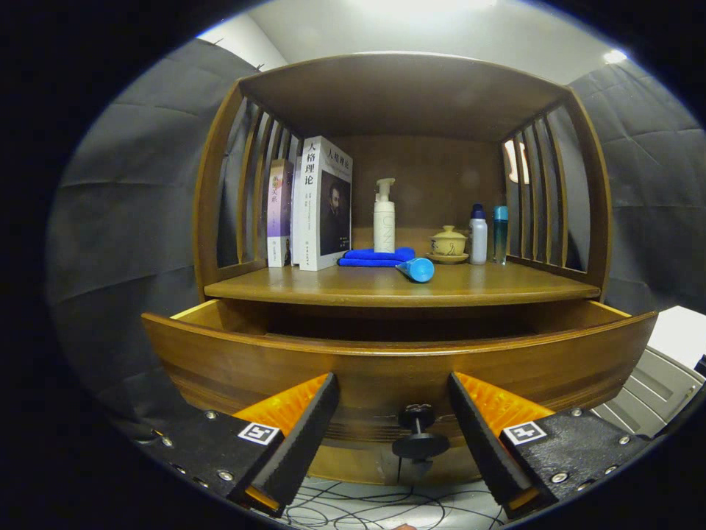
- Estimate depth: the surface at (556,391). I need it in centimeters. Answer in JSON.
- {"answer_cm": 11.8}
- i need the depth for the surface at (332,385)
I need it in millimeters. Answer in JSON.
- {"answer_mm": 131}
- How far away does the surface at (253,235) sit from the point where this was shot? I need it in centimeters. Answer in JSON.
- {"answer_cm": 40.9}
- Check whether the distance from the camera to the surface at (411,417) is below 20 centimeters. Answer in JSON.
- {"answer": true}
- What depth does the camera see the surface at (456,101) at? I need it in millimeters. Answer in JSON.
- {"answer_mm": 315}
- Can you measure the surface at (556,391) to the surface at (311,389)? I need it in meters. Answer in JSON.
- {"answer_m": 0.196}
